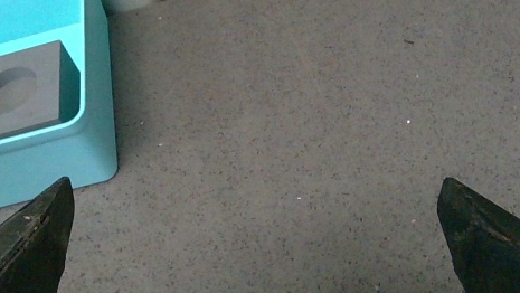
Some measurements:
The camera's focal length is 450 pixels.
What is the fingertip distance to the round-recess cube at (11, 96)?
a) 327 mm
b) 186 mm
a)
